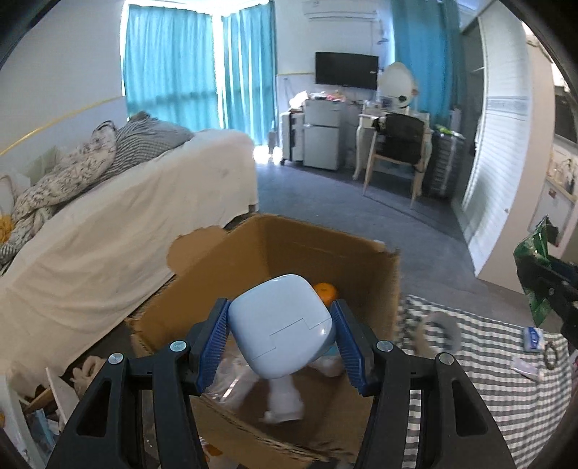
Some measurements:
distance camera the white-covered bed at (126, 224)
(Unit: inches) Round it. about 28 in
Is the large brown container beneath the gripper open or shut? Open
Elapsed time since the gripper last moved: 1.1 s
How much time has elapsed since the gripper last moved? 1.1 s
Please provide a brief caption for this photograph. Robot gripper above a box in a bedroom
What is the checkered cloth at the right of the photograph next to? The checkered cloth is next to the cardboard box.
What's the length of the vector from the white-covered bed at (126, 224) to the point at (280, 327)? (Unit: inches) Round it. about 34 in
